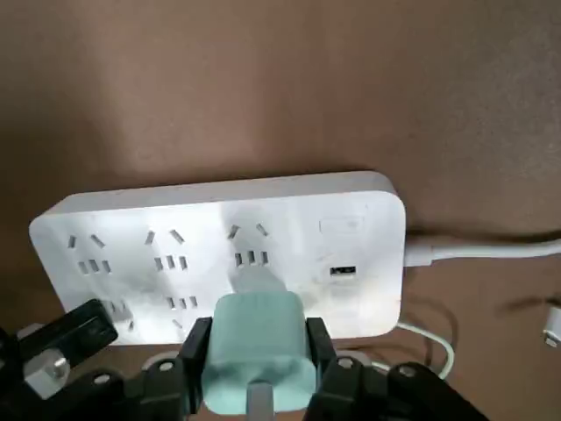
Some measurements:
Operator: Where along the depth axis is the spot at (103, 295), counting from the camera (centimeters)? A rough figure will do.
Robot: 18cm.
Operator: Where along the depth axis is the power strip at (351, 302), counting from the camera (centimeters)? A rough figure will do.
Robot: 17cm.
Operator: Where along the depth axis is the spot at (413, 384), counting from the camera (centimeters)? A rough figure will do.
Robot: 9cm.
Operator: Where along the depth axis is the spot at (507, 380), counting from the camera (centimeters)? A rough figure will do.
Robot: 24cm.
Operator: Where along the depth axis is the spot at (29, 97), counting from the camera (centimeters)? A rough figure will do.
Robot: 16cm.
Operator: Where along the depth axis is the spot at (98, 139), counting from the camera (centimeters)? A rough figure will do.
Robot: 17cm.
